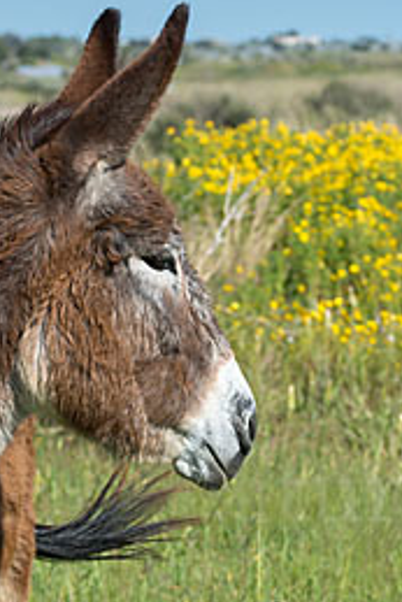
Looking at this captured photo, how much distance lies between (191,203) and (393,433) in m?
3.59

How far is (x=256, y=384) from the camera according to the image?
28.8 ft

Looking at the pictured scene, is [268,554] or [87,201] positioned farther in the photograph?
[268,554]

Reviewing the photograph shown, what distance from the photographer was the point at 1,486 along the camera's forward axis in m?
3.58

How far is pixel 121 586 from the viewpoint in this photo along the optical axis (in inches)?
220

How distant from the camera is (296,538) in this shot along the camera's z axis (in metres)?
6.26

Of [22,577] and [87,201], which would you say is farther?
[22,577]

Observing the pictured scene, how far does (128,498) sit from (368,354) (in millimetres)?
4793

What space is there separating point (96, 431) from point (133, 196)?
511 millimetres

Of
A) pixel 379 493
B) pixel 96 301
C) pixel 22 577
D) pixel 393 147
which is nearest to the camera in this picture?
pixel 96 301

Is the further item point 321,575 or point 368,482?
point 368,482

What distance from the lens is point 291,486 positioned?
277 inches

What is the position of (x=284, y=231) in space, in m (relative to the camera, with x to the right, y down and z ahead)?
(0.65, -0.54, 11.37)

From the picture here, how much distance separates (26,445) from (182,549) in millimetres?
2087

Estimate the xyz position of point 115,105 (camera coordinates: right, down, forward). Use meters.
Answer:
(-0.17, -0.39, 2.93)

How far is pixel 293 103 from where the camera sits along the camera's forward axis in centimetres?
3187

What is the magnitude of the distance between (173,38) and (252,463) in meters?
4.80

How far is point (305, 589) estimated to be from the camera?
5583mm

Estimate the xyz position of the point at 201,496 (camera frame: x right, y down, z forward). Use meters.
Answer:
(0.00, 0.93, 6.84)

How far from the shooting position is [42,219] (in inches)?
121

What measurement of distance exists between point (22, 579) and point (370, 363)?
5345mm

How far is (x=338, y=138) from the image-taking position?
1347 cm

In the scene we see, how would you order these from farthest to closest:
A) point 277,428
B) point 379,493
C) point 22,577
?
point 277,428 → point 379,493 → point 22,577
